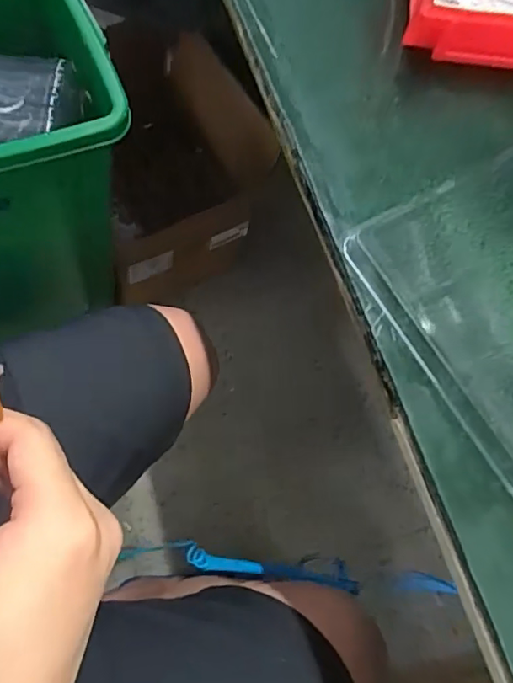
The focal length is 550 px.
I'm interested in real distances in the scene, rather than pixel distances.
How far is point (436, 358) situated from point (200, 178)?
32.71 inches

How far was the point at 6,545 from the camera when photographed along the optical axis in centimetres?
16.5

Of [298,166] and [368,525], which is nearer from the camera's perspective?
[298,166]

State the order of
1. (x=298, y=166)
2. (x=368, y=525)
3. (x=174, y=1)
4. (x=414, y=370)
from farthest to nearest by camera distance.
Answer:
(x=368, y=525) > (x=174, y=1) > (x=298, y=166) > (x=414, y=370)

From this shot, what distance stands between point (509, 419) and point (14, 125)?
19.31 inches

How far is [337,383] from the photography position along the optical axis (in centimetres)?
111.3

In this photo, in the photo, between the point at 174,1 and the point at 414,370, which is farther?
the point at 174,1

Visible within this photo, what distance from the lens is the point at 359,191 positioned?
0.31 meters

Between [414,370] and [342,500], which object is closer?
[414,370]

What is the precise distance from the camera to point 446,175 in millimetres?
319

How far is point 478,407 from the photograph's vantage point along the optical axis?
0.27 meters

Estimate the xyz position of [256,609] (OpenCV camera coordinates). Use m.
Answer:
(-0.005, 0.216, 0.446)

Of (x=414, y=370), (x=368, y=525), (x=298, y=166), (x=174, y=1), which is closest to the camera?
(x=414, y=370)

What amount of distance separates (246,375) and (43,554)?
0.91 metres

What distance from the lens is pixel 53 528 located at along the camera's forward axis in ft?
0.55

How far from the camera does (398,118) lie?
1.092 ft

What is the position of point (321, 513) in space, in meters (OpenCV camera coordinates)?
(0.099, 0.295, 0.966)

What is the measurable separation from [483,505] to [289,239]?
1.02 metres

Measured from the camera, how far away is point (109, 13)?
847 millimetres

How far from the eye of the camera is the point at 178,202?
103.2 centimetres

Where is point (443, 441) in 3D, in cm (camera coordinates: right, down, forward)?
(8.3, 4.7, 27.0)

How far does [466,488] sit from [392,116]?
0.21m
